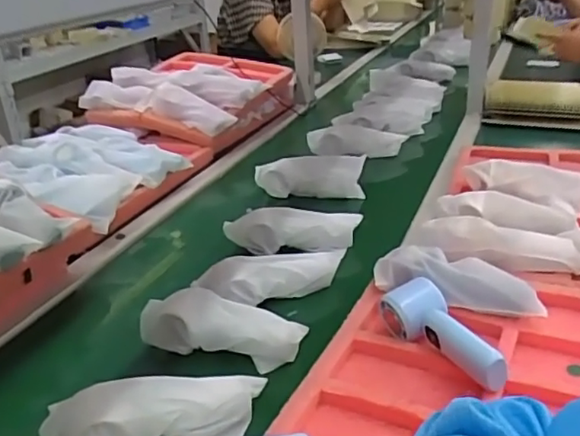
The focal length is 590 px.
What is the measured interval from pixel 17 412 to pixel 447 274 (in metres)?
0.544

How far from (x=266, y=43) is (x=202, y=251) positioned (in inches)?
44.57

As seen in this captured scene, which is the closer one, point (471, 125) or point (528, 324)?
point (528, 324)

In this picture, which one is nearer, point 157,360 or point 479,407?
point 479,407

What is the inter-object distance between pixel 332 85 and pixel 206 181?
0.737m

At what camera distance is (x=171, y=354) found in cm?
67.7

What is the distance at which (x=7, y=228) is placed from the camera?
732 mm

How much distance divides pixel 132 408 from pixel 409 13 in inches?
95.32

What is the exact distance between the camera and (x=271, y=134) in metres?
1.380

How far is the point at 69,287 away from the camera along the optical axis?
82.2cm

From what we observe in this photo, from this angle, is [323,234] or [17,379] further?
[323,234]

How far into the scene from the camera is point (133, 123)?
126.1cm

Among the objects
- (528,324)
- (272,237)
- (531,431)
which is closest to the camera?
(531,431)

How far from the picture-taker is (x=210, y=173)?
1.142 metres

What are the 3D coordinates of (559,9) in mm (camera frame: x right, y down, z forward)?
(1011, -782, 2203)

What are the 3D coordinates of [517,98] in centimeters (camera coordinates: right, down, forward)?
(51.8, -27.0, 133.1)

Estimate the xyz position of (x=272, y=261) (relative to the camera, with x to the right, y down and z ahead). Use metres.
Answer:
(-0.022, 0.055, 0.746)

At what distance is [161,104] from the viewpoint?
119.2 cm

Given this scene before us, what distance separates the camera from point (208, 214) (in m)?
1.269

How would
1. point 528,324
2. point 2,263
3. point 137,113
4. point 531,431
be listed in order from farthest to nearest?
point 137,113 → point 2,263 → point 528,324 → point 531,431

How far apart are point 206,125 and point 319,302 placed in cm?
54.6

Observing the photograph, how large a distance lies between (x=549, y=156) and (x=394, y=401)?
707mm

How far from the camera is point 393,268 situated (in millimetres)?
680
